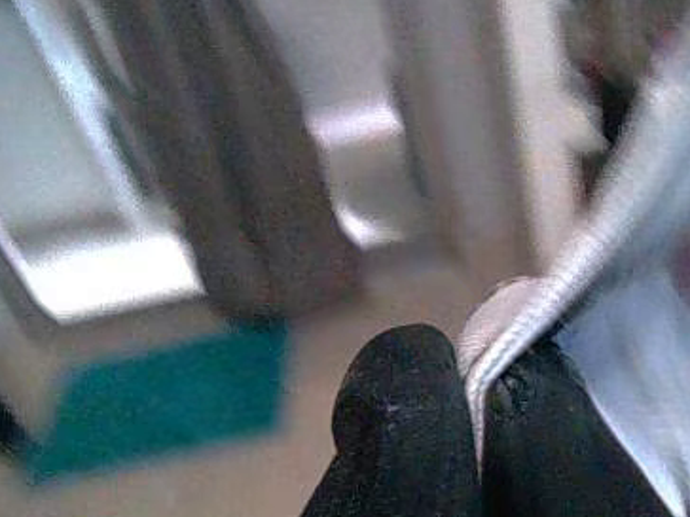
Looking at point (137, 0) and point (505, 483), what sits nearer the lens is point (505, 483).
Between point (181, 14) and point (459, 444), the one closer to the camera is point (459, 444).
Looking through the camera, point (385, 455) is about seven centimetres away.
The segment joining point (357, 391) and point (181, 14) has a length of one hundred eight centimetres.
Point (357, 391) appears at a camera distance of eight centimetres.
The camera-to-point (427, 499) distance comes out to six centimetres.
